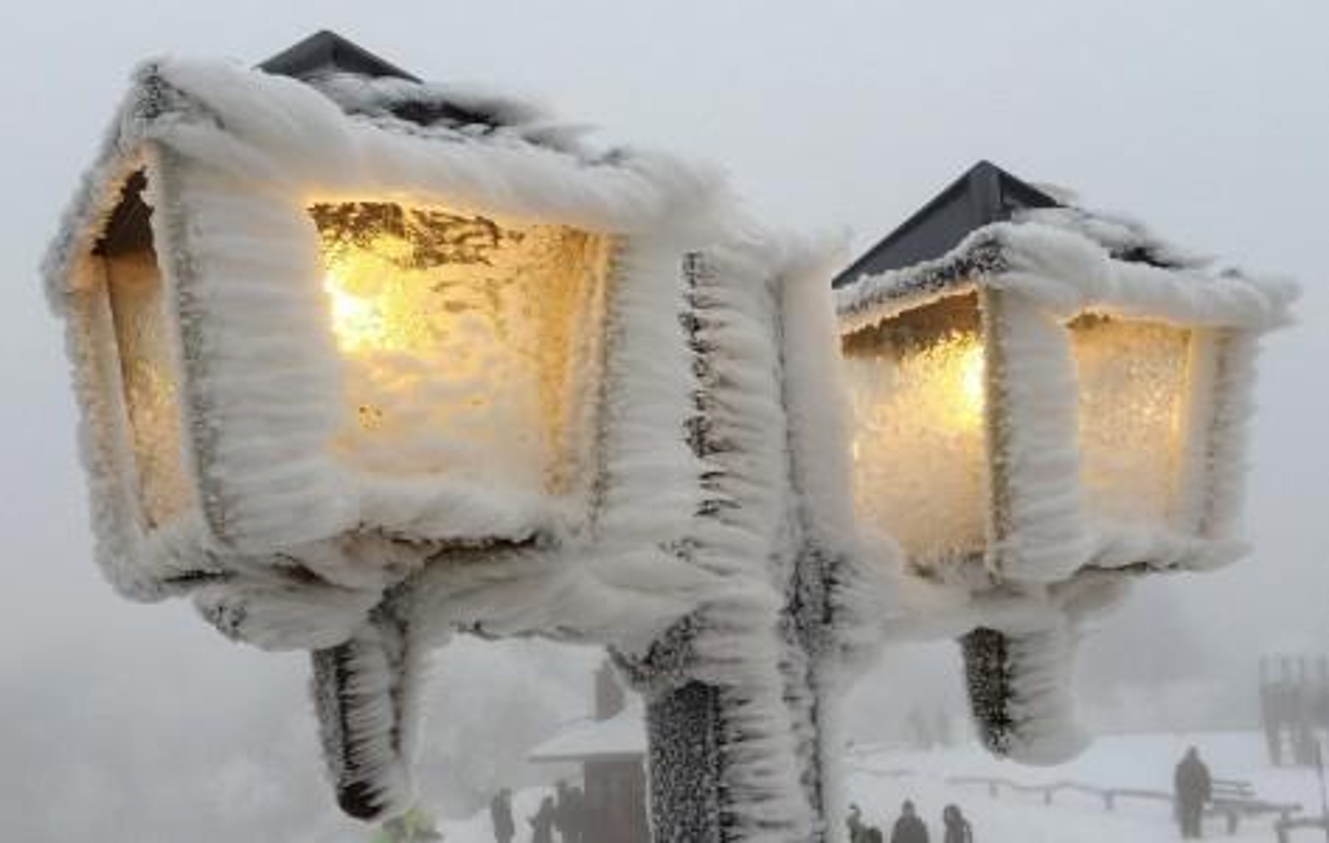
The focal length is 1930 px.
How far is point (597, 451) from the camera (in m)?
1.503
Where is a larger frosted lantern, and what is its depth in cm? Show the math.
Pixel: (383, 372)
Edges: (125, 102), (647, 642)
Size in the image = √((647 - 125)² + (642 - 102)²) = 751 px
Physical size ≈ 56.0 cm
Depth = focal length · physical size / size in the image = 1930 · 56.0 / 751 = 143.9 cm
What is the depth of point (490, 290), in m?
1.455
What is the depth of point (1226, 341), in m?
1.846
